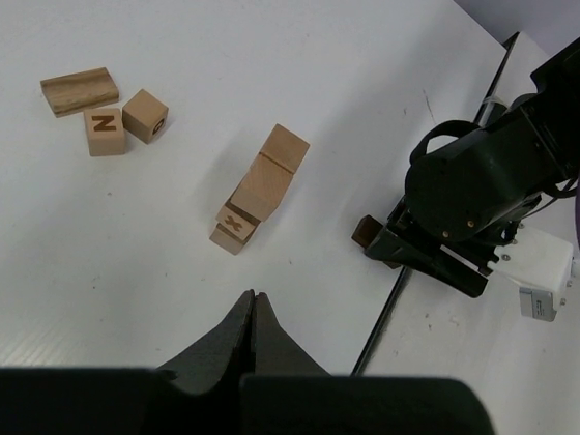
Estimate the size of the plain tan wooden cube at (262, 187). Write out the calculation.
Real span ≈ 4.0 cm
Edge pixels: (247, 212), (277, 165)
Span in the image = √((277 - 247)² + (212 - 165)²) = 56 px
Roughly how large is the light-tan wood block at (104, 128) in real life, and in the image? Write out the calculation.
Real span ≈ 3.9 cm
Edge pixels: (102, 108), (108, 154)
Span in the image = √((108 - 102)² + (154 - 108)²) = 46 px
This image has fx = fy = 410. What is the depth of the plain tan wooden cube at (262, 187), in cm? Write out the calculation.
Depth = focal length · real span / span in the image = 410 · 4.0 / 56 = 29.3 cm
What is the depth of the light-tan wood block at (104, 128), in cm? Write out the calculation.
Depth = focal length · real span / span in the image = 410 · 3.9 / 46 = 34.8 cm
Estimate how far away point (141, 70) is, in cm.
40.5
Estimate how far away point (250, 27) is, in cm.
47.1
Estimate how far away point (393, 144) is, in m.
0.50
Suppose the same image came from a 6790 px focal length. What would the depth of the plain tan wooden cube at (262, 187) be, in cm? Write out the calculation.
Depth = focal length · real span / span in the image = 6790 · 4.0 / 56 = 485.0 cm
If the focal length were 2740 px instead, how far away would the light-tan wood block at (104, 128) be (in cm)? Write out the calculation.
Depth = focal length · real span / span in the image = 2740 · 3.9 / 46 = 232.3 cm
